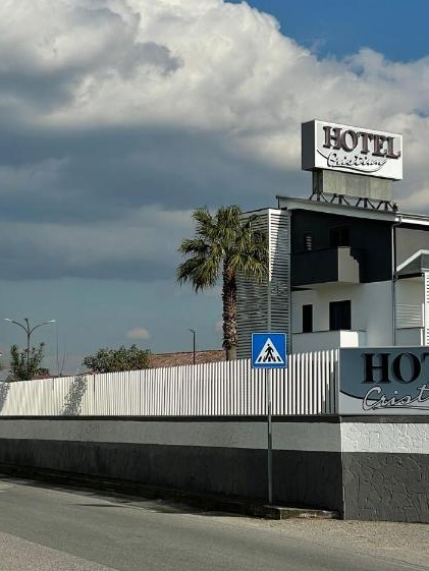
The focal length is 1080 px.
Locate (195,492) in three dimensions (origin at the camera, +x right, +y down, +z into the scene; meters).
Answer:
(-0.43, 4.55, 23.92)

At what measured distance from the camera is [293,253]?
49.6 m

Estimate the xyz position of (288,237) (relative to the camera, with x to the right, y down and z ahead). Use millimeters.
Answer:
(3531, -2274, 51163)

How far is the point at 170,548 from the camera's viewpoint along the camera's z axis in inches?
583

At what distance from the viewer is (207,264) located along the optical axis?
41215mm

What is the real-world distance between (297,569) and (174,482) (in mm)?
12178

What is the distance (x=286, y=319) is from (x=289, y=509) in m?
30.8

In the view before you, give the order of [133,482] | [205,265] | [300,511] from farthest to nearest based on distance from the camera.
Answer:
1. [205,265]
2. [133,482]
3. [300,511]

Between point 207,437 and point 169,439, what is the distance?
1.79 meters

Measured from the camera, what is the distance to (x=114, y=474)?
27.9m

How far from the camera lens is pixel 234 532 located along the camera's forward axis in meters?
17.4

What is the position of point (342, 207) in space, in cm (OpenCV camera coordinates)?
(586, -358, 4913)

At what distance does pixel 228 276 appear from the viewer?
42.0 metres

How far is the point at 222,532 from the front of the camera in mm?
17276

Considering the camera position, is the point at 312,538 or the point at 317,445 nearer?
the point at 312,538

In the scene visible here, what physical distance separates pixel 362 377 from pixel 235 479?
4.33 metres

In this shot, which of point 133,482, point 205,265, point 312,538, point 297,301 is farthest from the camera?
point 297,301

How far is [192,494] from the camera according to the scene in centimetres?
2284

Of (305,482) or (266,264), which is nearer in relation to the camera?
(305,482)

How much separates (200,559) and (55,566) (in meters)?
1.89

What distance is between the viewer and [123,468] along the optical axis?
2745 cm

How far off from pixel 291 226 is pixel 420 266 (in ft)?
28.4

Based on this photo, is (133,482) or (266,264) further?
(266,264)
